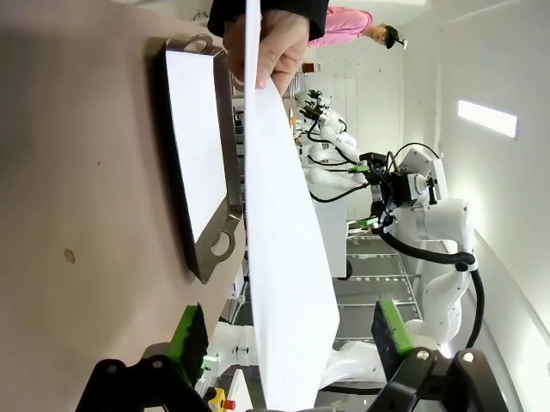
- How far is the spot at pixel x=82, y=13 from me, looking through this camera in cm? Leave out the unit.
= 21.7
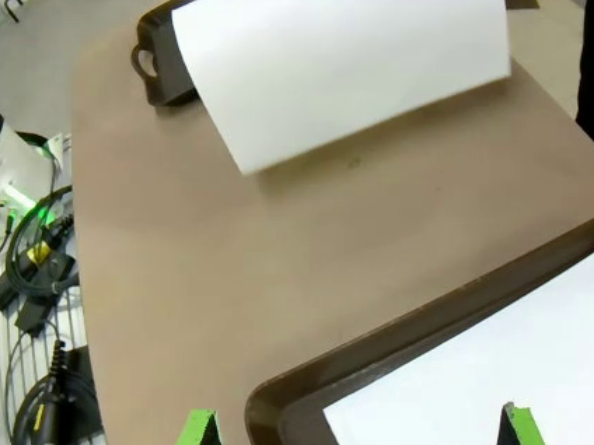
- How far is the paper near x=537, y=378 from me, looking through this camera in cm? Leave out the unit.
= 36.8
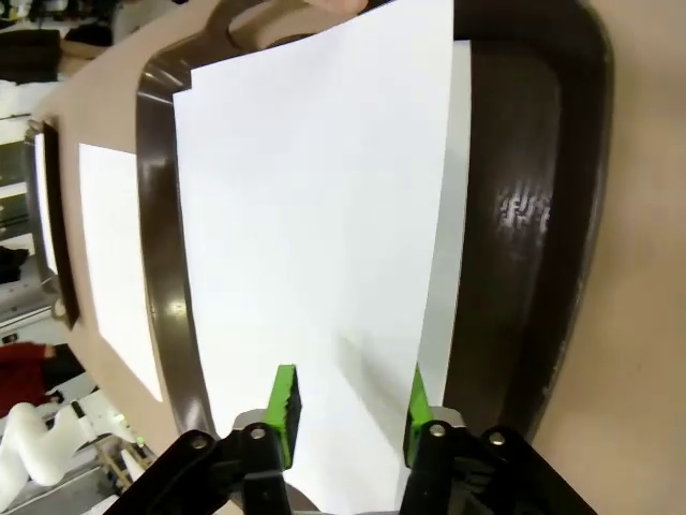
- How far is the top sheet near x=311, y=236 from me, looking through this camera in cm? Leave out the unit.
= 19.4
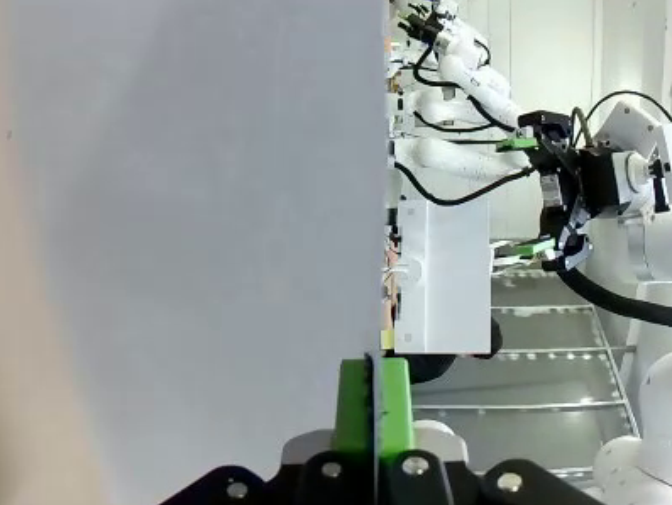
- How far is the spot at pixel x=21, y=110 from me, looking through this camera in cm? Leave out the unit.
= 28.6
